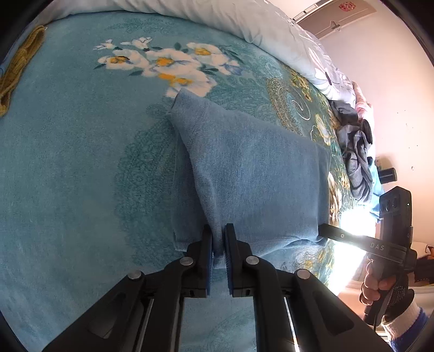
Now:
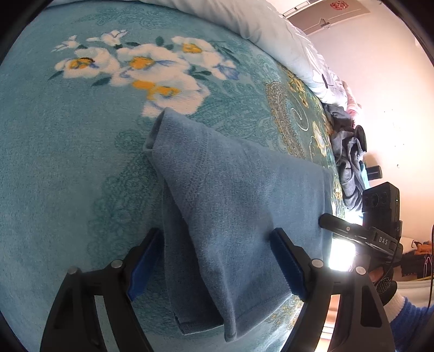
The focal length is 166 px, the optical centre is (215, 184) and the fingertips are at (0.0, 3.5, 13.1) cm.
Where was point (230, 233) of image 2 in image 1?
[218, 162]
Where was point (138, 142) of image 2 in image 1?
[163, 112]
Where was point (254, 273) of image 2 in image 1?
[245, 212]
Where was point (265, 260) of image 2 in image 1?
[255, 203]
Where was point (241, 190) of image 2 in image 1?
[229, 137]
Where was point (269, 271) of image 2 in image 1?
[259, 215]
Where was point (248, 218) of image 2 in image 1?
[233, 156]
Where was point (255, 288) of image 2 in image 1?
[245, 226]
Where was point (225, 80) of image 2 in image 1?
[230, 75]
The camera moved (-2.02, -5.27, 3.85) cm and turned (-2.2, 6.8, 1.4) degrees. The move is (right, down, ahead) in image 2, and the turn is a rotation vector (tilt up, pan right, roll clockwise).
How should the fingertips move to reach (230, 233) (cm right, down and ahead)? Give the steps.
Match in image 1: (218, 162)
Lens distortion: small
Without the rotation = (218, 162) rotated by (2.2, -6.8, -1.4) degrees = (198, 156)
Shift in y = 156 - 233 = -77 px
Pixels from centre = 156 - 184 = -28 px
Depth = (focal length * move down - pixels from centre * move ahead) / shift = (166 * (-5.27) - (-28) * 3.85) / (-77) = (-874.82 - (-107.8)) / (-77) = -767.02 / (-77) = 10.0 cm
Right of the camera = (x - centre x) * depth / focal length = (230 - 215) * 10.0 / 166 = 0.9 cm
Down from the camera = (y - centre y) * depth / focal length = (233 - 184) * 10.0 / 166 = 3.0 cm
Offset = (right, down, depth) - fingertips = (0.9, 3.0, 10.0) - (0.0, 3.5, 13.1) = (0.9, -0.5, -3.1) cm
Would closing now pinch that exact spot? maybe
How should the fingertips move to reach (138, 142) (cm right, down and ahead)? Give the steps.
Match in image 1: (163, 112)
Lens distortion: too large to triangulate
Depth: about 11.5 cm
Right of the camera: about -5.9 cm
Down from the camera: about -3.3 cm
Offset = (right, down, depth) - fingertips = (-5.9, -3.3, 11.5) - (0.0, 3.5, 13.1) = (-5.9, -6.8, -1.6) cm
Would closing now pinch that exact spot? no
